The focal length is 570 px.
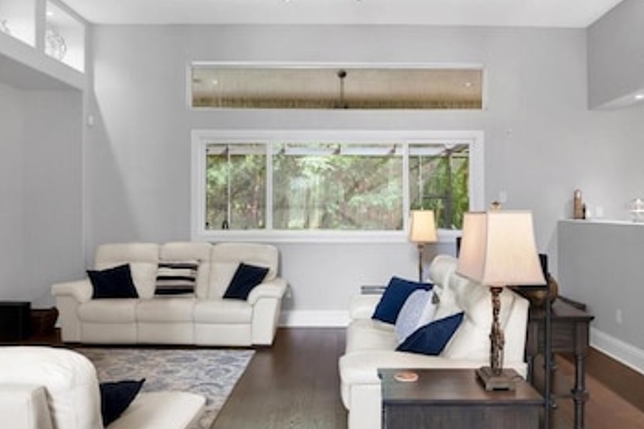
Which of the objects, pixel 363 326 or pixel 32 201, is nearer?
pixel 363 326

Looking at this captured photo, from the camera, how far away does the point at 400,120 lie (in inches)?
243

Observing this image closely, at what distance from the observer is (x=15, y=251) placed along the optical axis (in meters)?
5.99

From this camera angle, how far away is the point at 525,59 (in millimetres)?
6121

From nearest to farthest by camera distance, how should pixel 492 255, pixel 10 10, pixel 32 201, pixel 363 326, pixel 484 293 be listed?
pixel 492 255
pixel 484 293
pixel 363 326
pixel 10 10
pixel 32 201

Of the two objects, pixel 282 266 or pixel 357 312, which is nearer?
pixel 357 312

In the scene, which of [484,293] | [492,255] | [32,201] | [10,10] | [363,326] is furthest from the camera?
[32,201]

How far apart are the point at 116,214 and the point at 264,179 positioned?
1.65 metres

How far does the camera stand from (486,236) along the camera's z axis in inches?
94.4

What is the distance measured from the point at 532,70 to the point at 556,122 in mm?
616

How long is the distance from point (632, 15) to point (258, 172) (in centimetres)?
398

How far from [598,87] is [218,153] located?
13.5 ft

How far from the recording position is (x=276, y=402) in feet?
12.9

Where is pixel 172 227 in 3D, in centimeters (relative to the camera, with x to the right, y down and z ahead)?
(-164, 14, 630)

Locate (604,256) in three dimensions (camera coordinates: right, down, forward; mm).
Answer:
(2601, 387, 5190)

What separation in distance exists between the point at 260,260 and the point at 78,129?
2384 mm

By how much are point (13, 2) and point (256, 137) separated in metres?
2.55

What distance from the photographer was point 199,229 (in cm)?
633

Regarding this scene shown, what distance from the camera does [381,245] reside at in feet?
20.4

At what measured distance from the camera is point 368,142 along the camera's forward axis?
6259mm

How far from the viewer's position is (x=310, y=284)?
6.24 meters

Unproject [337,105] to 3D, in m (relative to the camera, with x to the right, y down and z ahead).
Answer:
(0.18, -1.19, 6.22)

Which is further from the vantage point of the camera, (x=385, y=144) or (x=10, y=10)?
(x=385, y=144)
